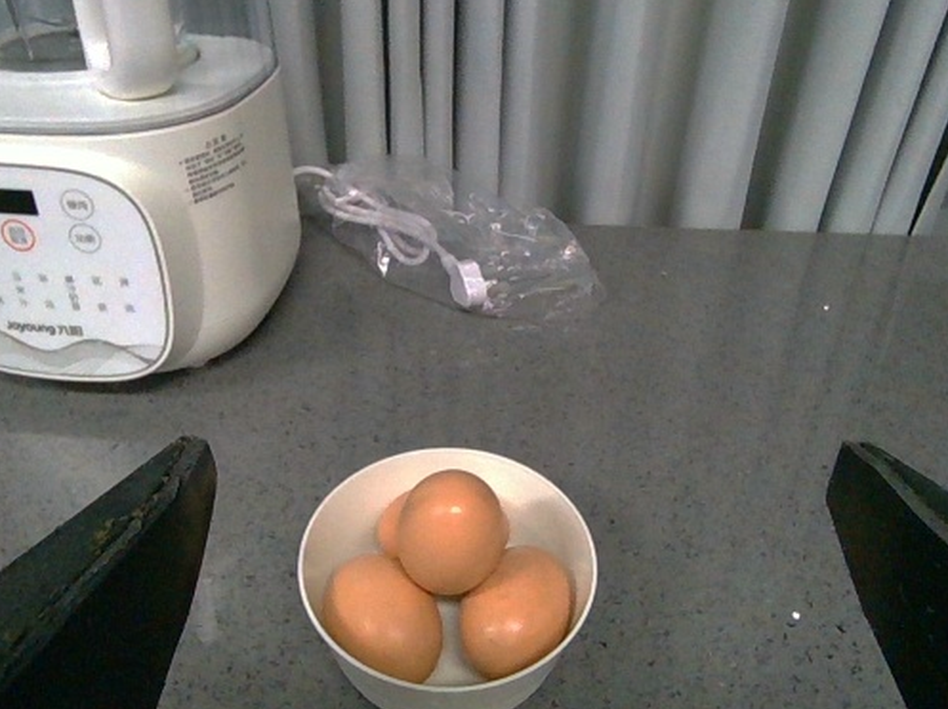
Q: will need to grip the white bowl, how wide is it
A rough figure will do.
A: 5 inches
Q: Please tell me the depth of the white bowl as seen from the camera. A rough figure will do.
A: 10 inches
